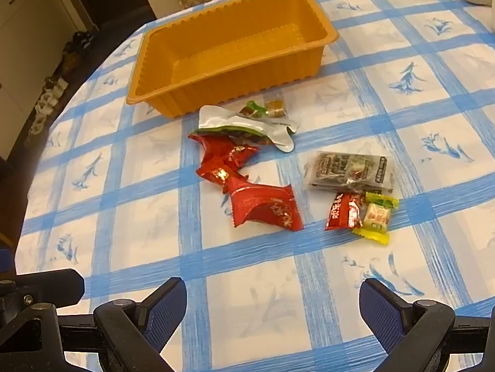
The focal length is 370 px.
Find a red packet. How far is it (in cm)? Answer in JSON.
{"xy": [261, 203], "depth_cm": 32.4}
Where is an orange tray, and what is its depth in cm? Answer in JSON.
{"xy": [250, 43], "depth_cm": 55.8}
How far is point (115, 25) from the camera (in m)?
2.82
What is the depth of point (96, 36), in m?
2.81
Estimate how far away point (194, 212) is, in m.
0.39
